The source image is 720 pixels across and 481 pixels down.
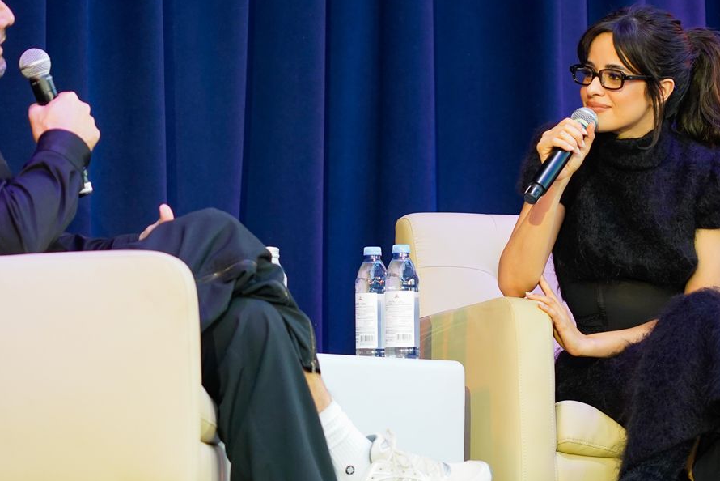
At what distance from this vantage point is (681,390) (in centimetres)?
419

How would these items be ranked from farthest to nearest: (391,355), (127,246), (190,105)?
(190,105) > (391,355) > (127,246)

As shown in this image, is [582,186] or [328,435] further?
[582,186]

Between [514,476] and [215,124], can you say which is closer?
[514,476]

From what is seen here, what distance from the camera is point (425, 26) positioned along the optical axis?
6536 millimetres

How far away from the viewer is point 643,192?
5.08 metres

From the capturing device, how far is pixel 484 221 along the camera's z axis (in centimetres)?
583

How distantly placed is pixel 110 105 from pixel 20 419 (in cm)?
261

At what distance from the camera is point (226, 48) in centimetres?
612

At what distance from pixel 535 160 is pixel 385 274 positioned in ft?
2.19

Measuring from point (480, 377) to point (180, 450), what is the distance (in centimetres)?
162

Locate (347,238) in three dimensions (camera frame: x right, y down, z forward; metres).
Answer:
(-0.03, 0.00, 6.44)

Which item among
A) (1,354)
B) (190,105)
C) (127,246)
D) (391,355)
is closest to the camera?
(1,354)

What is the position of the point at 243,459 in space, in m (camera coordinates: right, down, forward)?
(-0.14, 0.27, 3.45)

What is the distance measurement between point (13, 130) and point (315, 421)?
2256 millimetres

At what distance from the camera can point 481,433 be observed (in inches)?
189

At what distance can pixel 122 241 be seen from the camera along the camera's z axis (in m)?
4.30

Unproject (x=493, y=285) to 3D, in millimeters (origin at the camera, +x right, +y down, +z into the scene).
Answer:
(272, 92, 5707)

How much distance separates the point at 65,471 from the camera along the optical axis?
3.30 meters

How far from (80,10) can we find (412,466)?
7.32ft

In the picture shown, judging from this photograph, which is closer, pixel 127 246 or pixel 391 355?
pixel 127 246

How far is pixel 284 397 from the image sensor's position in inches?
136

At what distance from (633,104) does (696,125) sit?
162 mm
